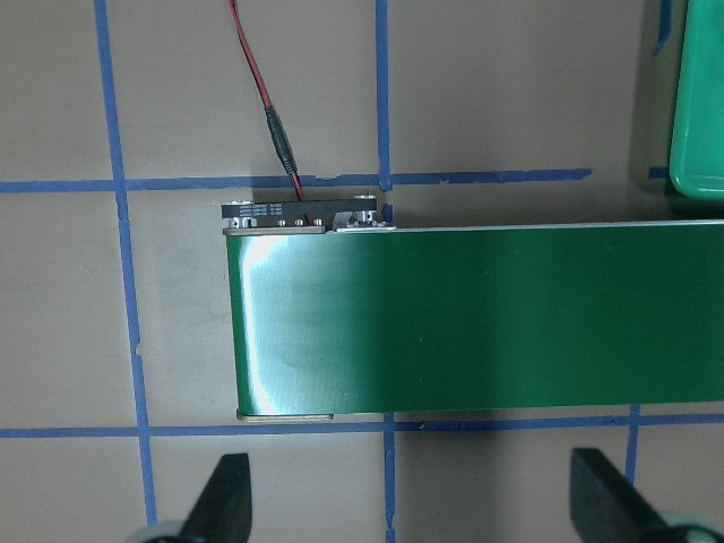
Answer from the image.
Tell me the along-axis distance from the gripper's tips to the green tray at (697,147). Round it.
32 cm ahead.
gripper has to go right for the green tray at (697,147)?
yep
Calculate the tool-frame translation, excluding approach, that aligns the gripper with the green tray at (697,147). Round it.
Go 28 cm to the right and 14 cm up.
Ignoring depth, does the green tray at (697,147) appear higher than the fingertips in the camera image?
Yep.
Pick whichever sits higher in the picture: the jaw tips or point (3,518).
In the picture, the jaw tips appear higher than point (3,518).
